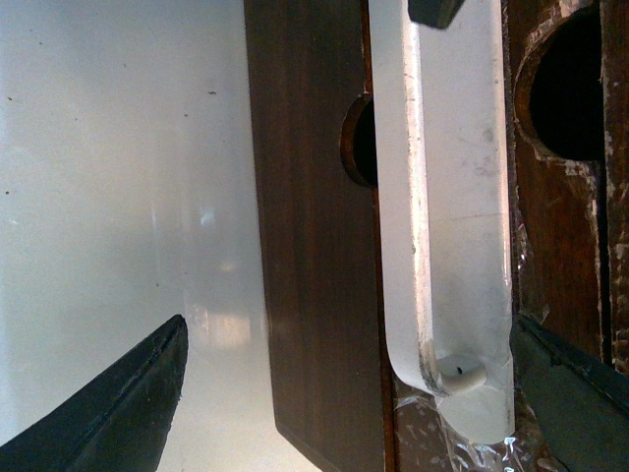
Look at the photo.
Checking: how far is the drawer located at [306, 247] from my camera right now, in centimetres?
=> 20.5 centimetres
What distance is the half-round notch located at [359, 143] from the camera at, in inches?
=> 6.4 inches
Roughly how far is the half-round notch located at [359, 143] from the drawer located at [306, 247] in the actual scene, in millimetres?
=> 65 millimetres
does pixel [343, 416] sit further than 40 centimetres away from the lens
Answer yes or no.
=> No
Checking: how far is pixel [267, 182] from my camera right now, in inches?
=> 9.5 inches
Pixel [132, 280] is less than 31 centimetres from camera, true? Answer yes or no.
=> Yes
